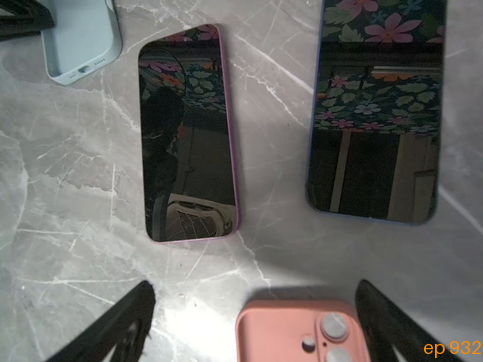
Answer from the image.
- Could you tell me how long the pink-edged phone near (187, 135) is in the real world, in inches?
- Approximately 5.8 inches.
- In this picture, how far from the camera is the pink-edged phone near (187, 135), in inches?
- Approximately 5.9 inches.
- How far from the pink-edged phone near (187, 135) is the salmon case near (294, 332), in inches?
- Approximately 5.5 inches.
